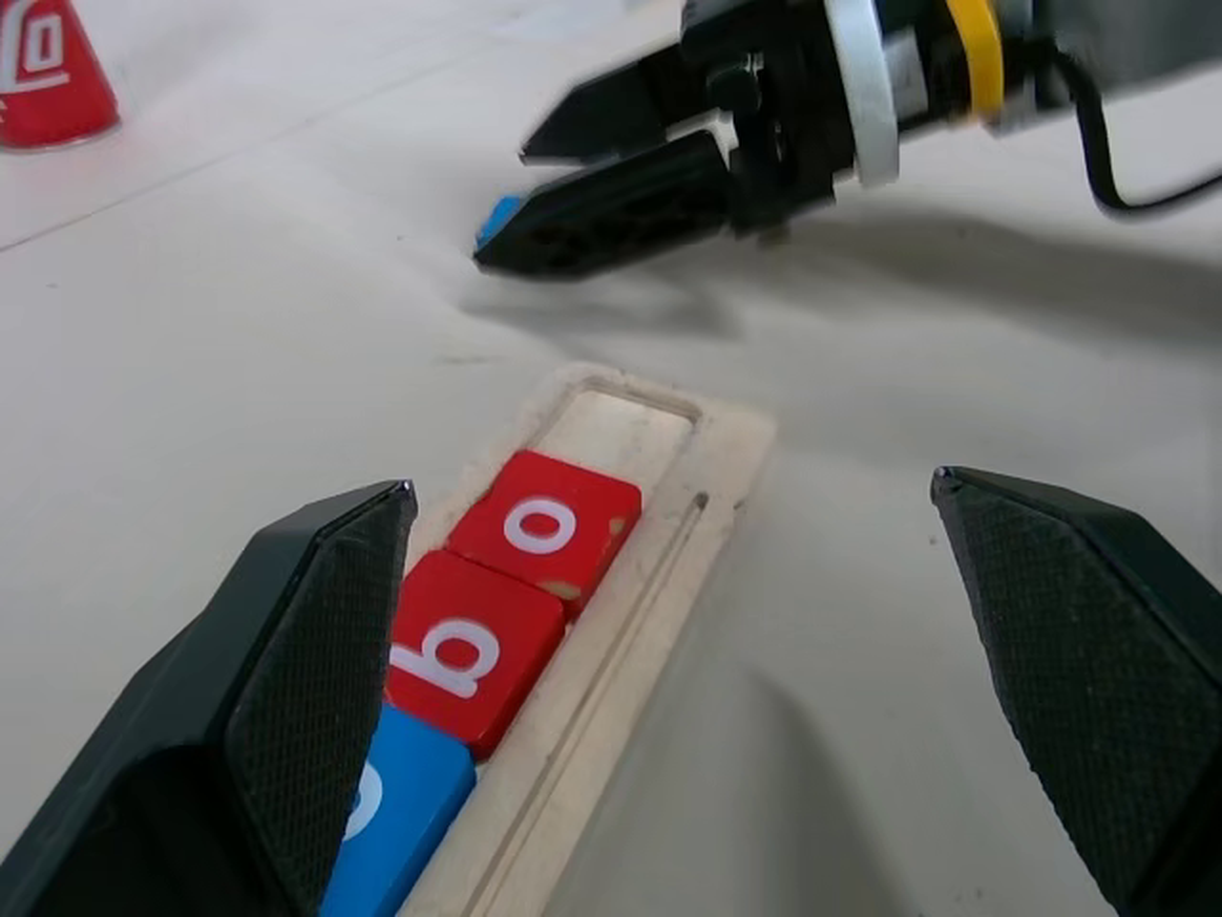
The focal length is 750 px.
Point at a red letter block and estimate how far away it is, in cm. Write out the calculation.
Pixel: (554, 520)
Endpoints: (491, 489), (613, 557)
Size in pixels = sqrt((613 - 491)^2 + (557 - 489)^2) = 140 px
Actual size ≈ 3.1 cm
Distance from the camera = focal length * actual size / size in pixels = 750 * 3.1 / 140 = 16.6 cm
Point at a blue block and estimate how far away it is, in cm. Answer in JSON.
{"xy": [417, 778], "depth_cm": 11.9}
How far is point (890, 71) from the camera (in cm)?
18.3
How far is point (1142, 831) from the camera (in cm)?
6.4
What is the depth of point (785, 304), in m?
0.231
